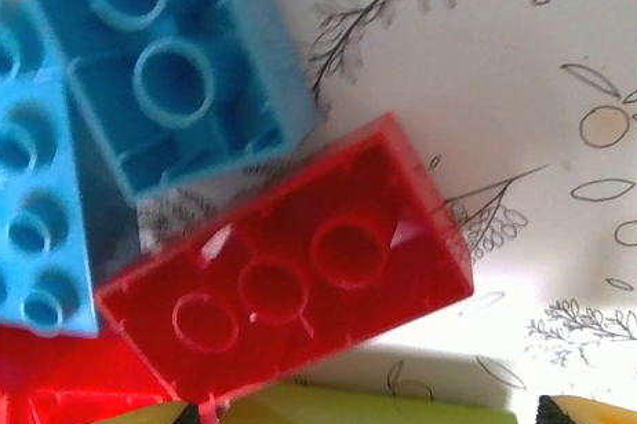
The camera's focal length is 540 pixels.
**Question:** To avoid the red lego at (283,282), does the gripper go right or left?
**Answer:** right

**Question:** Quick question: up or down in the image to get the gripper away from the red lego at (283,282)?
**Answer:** down

